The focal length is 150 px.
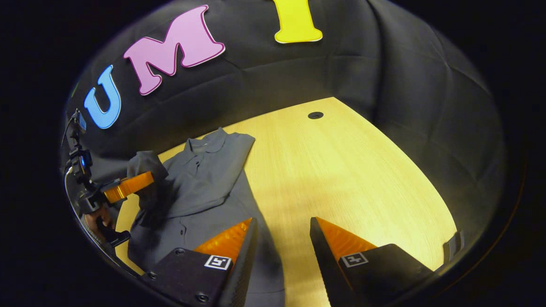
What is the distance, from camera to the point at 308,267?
0.511 ft

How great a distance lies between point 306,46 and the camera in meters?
0.367

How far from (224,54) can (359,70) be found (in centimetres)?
49.7

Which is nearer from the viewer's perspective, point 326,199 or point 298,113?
point 326,199

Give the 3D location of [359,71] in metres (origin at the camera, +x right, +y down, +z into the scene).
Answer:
(0.336, -0.373, 0.435)

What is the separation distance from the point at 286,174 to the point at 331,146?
13.6cm

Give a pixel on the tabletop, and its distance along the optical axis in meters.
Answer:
(352, 171), 0.268 meters

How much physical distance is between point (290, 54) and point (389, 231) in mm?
577

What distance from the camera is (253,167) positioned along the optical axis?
0.367 meters

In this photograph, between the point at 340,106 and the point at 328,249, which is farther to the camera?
the point at 340,106

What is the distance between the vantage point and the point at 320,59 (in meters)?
0.413

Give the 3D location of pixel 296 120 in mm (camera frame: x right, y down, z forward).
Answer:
(79, -124, 486)

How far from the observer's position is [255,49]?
36.1 cm

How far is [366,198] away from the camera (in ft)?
0.700

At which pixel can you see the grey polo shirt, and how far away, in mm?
(203, 171), 407 mm

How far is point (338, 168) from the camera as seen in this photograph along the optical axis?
287mm

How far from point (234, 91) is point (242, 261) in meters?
0.532

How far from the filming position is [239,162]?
37.6 cm

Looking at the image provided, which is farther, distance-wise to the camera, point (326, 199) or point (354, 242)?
point (326, 199)
